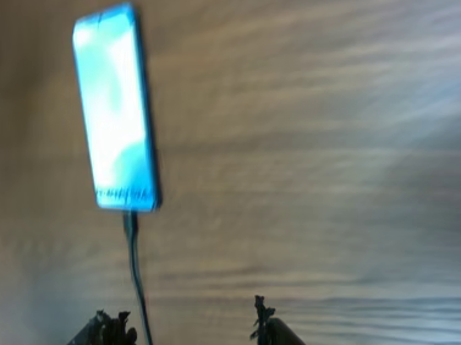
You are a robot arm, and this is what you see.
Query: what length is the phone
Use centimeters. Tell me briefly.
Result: I make the phone about 16.1 cm.
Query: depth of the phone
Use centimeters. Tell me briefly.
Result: Depth: 31.5 cm.
